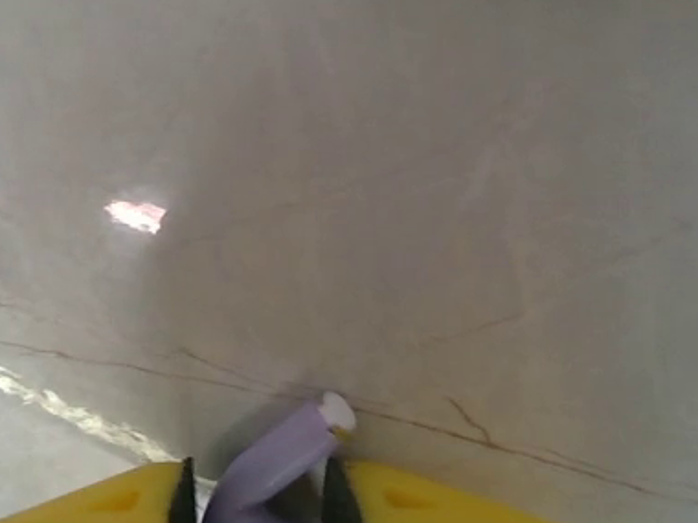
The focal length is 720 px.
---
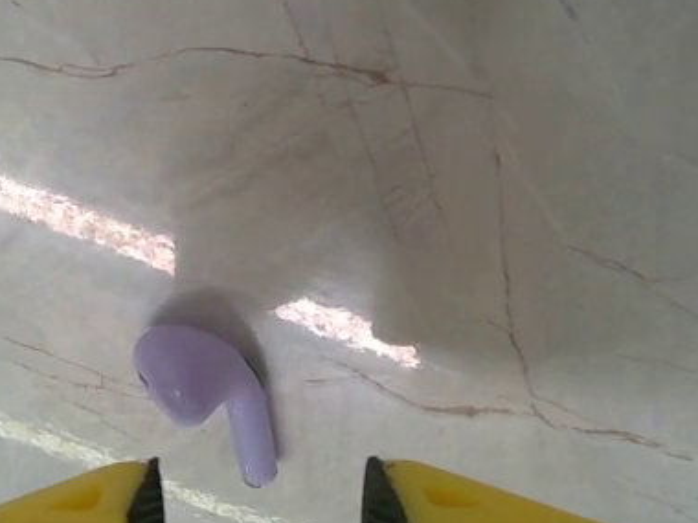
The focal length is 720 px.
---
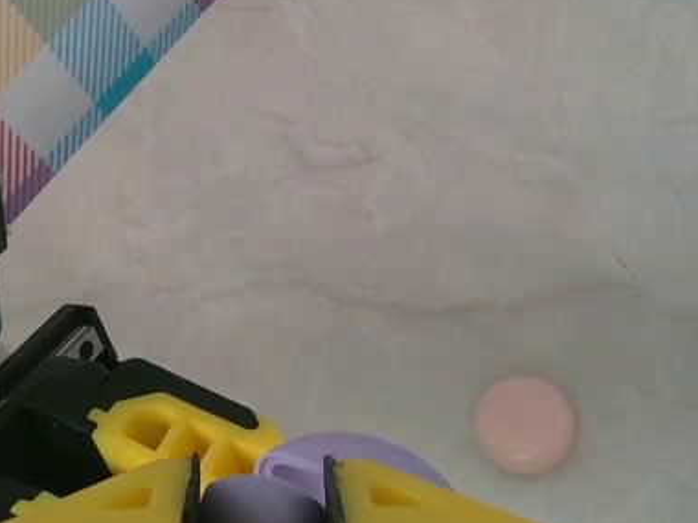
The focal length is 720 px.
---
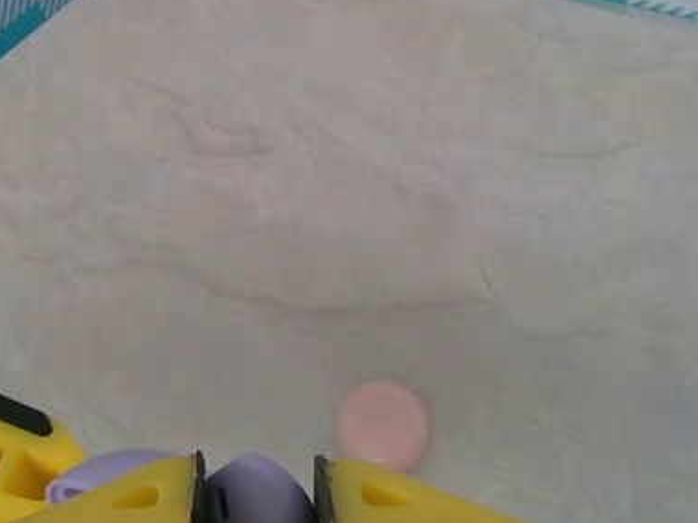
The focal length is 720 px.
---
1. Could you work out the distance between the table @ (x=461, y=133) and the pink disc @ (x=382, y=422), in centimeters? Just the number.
22.6
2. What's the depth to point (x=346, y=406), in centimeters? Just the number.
39.2
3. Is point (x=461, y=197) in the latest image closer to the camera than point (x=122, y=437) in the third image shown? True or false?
false
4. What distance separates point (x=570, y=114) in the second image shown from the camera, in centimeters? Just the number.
9.5
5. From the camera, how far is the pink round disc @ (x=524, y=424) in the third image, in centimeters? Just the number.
37.9
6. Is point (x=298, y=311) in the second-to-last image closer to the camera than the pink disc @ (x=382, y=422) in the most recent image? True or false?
false
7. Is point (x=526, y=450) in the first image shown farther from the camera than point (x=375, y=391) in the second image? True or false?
false
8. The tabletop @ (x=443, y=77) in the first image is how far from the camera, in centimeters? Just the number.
6.8
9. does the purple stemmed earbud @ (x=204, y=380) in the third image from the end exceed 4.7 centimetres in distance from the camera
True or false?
true
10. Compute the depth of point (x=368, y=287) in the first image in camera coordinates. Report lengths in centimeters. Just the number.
8.0
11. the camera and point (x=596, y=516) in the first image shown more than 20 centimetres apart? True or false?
false
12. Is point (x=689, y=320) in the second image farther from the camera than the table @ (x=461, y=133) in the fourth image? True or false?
false
